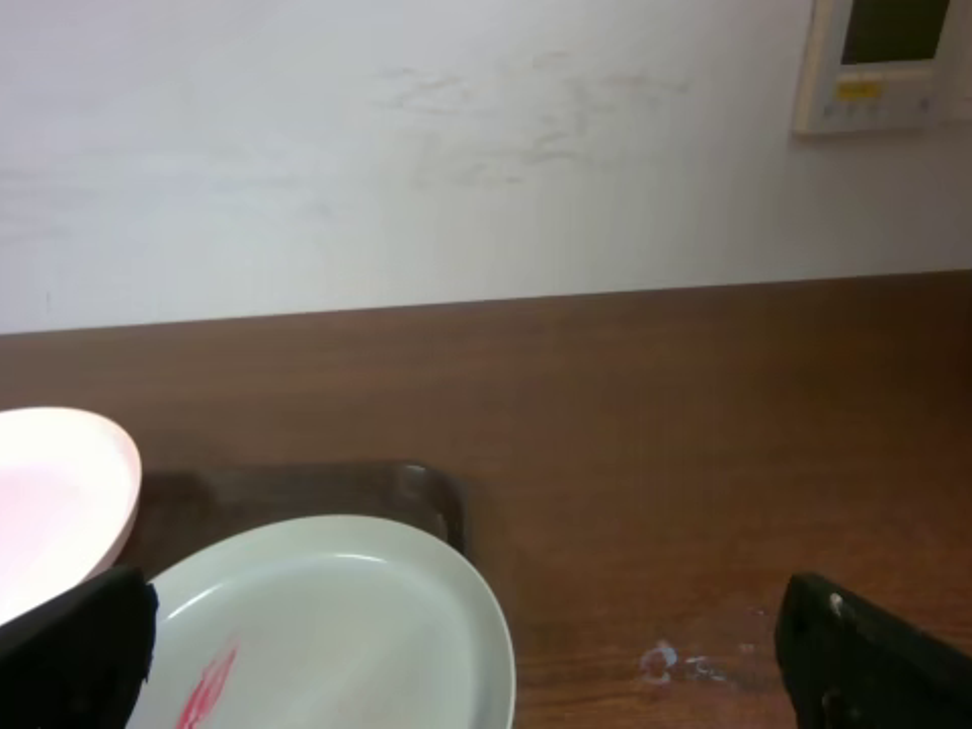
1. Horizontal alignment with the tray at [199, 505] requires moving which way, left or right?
Going by the photo, left.
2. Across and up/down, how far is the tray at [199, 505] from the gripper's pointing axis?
Move the gripper 15.4cm to the left and 16.3cm down.
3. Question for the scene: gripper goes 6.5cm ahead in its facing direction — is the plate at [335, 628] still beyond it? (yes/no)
yes
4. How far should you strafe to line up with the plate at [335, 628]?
It comes to 5.9cm to the left.
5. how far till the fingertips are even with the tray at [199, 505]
23.9cm forward.
